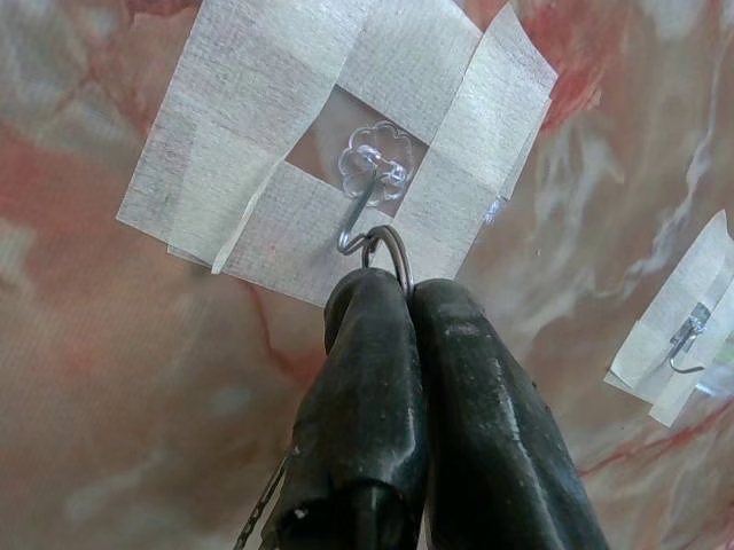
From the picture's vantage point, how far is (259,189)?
0.120 metres

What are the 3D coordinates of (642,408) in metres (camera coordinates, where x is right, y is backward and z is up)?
(0.159, -0.262, -0.081)

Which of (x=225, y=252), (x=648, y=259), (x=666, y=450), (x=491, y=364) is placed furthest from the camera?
(x=666, y=450)

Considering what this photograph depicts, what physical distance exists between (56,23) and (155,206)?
4.0 cm

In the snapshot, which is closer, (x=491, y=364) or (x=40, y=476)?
(x=491, y=364)

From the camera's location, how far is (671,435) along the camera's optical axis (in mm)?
294

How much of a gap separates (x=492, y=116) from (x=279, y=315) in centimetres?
8.9

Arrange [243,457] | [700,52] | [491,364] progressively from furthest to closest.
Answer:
[700,52] → [243,457] → [491,364]

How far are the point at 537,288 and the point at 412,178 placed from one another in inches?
3.15

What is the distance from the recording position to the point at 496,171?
5.98 inches

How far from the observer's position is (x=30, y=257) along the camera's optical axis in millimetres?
103

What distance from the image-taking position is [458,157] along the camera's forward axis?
14.3 centimetres

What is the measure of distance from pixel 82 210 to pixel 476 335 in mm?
90

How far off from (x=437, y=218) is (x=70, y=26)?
10.4cm

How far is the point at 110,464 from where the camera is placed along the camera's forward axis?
0.431 ft

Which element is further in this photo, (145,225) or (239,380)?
(239,380)

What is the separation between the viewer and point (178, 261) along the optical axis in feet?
0.386

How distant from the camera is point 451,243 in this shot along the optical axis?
6.12 inches

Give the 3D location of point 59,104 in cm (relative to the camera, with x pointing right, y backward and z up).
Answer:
(-6.2, -9.5, 3.3)

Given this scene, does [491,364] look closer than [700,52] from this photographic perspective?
Yes

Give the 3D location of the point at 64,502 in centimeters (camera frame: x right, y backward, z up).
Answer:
(-8.4, -13.0, -6.6)

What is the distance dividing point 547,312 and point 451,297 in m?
0.130

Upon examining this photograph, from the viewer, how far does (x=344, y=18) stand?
0.369ft
